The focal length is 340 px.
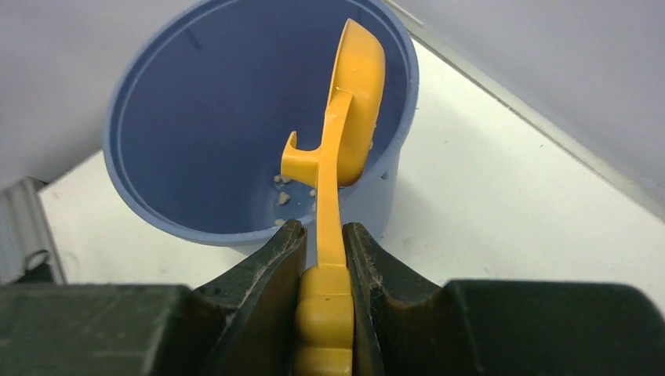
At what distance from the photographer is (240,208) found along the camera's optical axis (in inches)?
16.88

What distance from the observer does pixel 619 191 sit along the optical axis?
17.30 inches

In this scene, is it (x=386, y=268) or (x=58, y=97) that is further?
(x=58, y=97)

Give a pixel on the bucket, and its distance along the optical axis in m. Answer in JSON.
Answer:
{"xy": [180, 94], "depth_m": 0.337}

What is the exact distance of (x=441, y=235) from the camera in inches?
17.96

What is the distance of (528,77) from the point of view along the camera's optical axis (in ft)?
1.58

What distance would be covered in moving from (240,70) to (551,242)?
43.1 cm

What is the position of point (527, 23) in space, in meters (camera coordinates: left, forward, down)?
(-0.252, 0.430, -0.209)

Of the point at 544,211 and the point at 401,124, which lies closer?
the point at 401,124

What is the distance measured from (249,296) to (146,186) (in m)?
0.24

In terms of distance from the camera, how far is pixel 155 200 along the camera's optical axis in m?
0.27

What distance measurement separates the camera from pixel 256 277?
0.08 meters

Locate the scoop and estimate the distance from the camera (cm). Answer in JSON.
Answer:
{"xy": [354, 94], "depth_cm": 18.2}

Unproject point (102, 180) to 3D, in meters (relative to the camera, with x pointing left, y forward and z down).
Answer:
(0.405, 0.600, -0.012)

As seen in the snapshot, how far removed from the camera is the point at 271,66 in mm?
377

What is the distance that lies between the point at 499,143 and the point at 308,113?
0.28 meters

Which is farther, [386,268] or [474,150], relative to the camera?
[474,150]

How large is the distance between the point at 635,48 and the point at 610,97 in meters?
0.07

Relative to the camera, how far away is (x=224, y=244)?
0.696 feet
